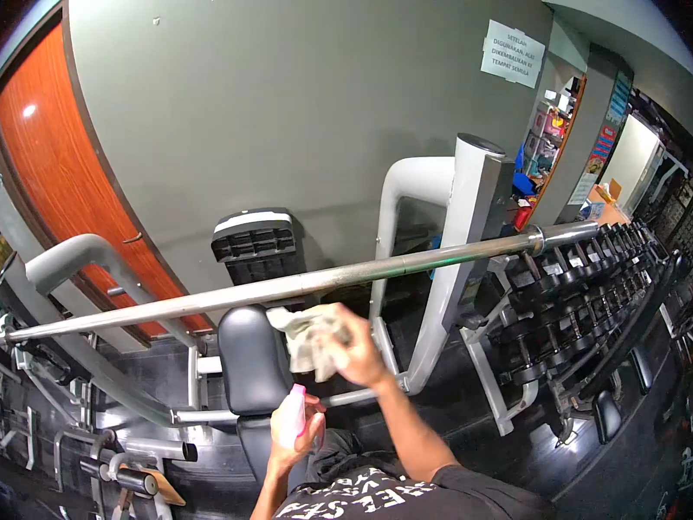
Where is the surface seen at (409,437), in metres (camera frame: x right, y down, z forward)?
(0.095, 0.262, 0.322)

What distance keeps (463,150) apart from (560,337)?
1.147 metres

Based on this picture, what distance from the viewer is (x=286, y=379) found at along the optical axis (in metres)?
0.842

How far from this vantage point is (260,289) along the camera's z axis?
36.5 centimetres

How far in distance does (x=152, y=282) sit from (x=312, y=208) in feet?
2.667

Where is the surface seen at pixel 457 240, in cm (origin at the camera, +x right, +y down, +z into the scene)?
(22.9, -4.1, 51.3)

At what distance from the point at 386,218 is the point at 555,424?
175.6cm

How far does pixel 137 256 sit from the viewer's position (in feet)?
2.884

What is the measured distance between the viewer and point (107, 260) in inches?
30.99

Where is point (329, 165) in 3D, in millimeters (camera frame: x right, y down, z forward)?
(-56, -325, 869)

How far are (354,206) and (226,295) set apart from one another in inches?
28.05

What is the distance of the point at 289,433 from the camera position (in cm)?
28.8

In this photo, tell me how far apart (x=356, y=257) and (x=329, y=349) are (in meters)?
0.930

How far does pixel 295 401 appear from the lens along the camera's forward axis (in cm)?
30.2

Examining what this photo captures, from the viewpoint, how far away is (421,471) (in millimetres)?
314

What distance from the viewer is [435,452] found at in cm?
31.4

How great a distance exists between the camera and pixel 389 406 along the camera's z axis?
33.2cm

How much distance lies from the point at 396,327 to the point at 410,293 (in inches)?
13.04
